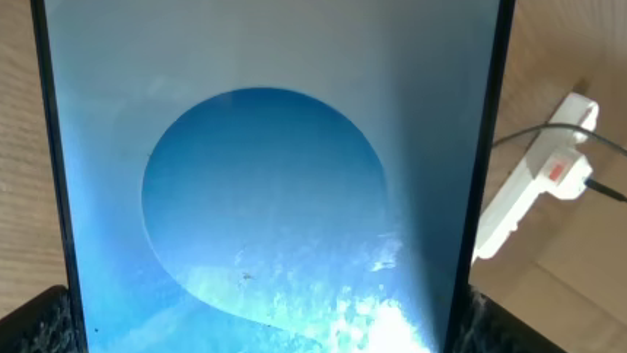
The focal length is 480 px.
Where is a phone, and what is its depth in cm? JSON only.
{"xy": [274, 34], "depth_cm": 7.1}
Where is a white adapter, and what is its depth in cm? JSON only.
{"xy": [553, 171], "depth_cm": 48.4}
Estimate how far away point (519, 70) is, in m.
0.402
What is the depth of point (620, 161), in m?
0.831
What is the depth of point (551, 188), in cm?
49.2
